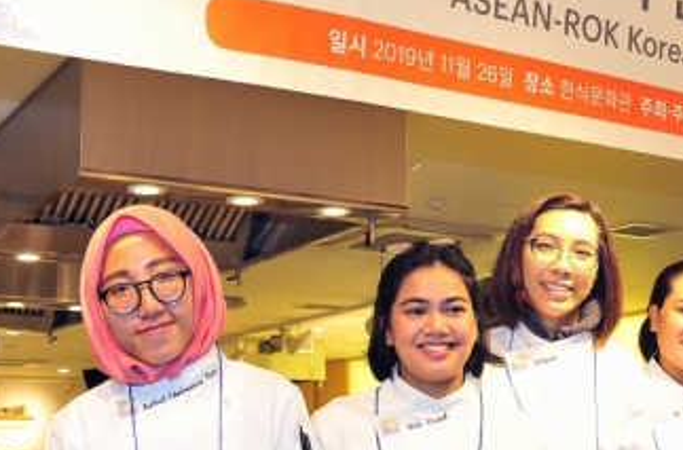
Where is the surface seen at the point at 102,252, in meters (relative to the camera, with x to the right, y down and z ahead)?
(-0.41, 0.05, 2.08)

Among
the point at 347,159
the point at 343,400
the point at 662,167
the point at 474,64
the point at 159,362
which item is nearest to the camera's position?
the point at 159,362

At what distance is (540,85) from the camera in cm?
303

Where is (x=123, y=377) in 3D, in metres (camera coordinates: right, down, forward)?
(-0.38, 0.27, 2.09)

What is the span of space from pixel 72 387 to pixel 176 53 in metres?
13.5

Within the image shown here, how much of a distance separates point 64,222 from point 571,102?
6.46ft

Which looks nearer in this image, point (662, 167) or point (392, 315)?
point (392, 315)

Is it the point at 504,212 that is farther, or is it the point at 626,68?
the point at 504,212

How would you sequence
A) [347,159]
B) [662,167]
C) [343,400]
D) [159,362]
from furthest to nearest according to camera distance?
[662,167], [347,159], [343,400], [159,362]

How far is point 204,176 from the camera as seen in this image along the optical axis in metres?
3.47

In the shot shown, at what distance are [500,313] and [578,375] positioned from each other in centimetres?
23

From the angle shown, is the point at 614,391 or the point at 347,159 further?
the point at 347,159

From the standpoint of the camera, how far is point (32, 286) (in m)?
6.25

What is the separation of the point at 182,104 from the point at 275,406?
1518 mm

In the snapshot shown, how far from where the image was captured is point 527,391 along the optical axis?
264cm

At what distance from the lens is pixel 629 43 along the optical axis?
10.6ft

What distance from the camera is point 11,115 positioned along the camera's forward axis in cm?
437

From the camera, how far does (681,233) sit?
696 centimetres

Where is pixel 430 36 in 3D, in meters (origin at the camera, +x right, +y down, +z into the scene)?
(0.21, -0.44, 2.85)

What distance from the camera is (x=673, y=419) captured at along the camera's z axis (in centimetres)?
276

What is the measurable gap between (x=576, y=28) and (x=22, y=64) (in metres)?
1.75

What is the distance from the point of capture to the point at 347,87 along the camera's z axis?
271 cm

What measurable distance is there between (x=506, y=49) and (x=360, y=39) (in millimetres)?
434
